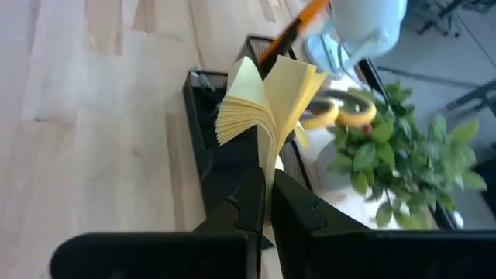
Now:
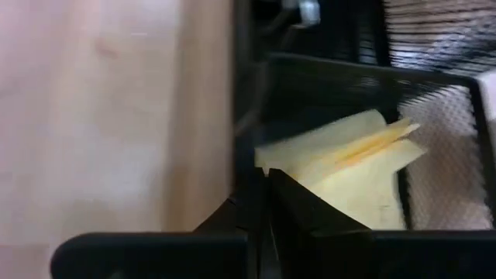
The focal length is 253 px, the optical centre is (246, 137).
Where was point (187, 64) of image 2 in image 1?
[172, 150]
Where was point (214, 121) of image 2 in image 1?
[189, 174]
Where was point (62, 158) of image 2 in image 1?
[123, 203]
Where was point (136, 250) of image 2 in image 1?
on the gripper
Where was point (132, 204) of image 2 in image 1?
[159, 219]
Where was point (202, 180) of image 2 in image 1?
[189, 202]
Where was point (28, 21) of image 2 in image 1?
[96, 143]
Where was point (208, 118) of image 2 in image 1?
[186, 173]
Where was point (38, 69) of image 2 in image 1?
[105, 164]
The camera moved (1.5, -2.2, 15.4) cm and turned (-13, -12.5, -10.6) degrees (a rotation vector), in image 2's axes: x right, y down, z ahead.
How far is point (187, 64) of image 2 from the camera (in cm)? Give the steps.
Same point in image 1: (172, 150)
Lens distortion: small
Without the rotation = (172, 150) rotated by (13, 12.5, 10.6) degrees = (232, 84)
Parallax in x = 232 − 187 = 45 px
Pixels from centre = 232 − 246 = -14 px
Depth = (focal length × move right − pixels from centre × move ahead) / parallax = (253 × 1.5 − (-14) × 15.4) / 45 = (379.5 − (-215.6)) / 45 = 595.1 / 45 = 13.2 cm
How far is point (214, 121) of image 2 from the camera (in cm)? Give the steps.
Same point in image 1: (189, 174)
Lens distortion: small
Without the rotation = (189, 174) rotated by (13, 12.5, 10.6) degrees = (245, 110)
Parallax in x = 245 − 214 = 31 px
Pixels from centre = 245 − 246 = -1 px
Depth = (focal length × move right − pixels from centre × move ahead) / parallax = (253 × 1.5 − (-1) × 15.4) / 31 = (379.5 − (-15.4)) / 31 = 394.9 / 31 = 12.7 cm
